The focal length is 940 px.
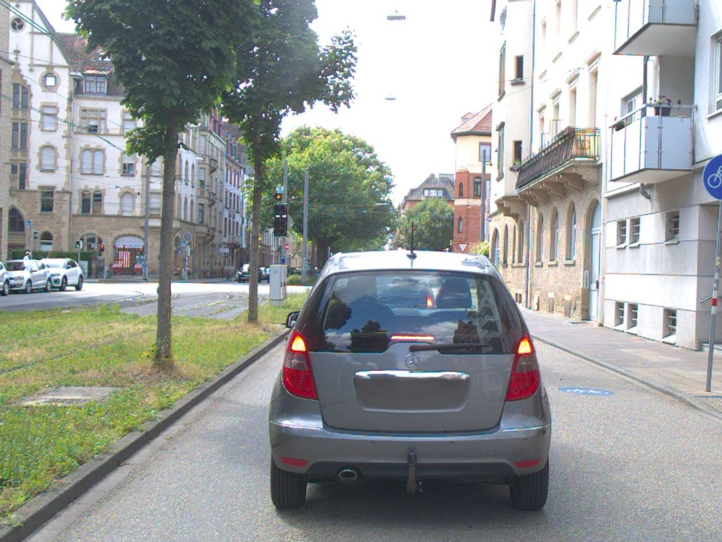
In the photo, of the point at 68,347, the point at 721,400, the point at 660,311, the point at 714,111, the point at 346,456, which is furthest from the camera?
the point at 660,311

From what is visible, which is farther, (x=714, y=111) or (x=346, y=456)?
(x=714, y=111)

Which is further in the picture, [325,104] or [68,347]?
[325,104]

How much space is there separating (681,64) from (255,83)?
987cm

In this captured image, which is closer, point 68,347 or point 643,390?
point 643,390

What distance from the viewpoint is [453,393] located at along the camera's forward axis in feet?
18.2

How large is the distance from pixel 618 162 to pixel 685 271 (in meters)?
2.93

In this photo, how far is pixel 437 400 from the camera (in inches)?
216

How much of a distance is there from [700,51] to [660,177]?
280cm

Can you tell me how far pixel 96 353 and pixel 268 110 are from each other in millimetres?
8484

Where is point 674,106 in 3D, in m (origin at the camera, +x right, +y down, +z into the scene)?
(7.31, -3.66, 21.63)

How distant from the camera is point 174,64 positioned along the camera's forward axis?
444 inches

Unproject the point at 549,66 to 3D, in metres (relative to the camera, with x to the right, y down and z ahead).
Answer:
(7.27, -7.53, 36.09)

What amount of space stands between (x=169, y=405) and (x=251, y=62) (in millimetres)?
11843

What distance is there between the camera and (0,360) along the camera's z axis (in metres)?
14.1

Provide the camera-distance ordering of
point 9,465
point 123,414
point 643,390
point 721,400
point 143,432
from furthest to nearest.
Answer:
point 643,390 > point 721,400 > point 123,414 > point 143,432 > point 9,465

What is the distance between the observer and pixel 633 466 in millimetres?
7481

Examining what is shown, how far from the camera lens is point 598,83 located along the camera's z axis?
90.4 ft

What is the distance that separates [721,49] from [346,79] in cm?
789

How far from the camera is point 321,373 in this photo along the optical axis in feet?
18.3

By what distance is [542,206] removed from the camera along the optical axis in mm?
36908

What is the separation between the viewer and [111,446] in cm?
749

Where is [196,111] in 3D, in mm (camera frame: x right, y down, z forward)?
(-2050, -1898, 11917)
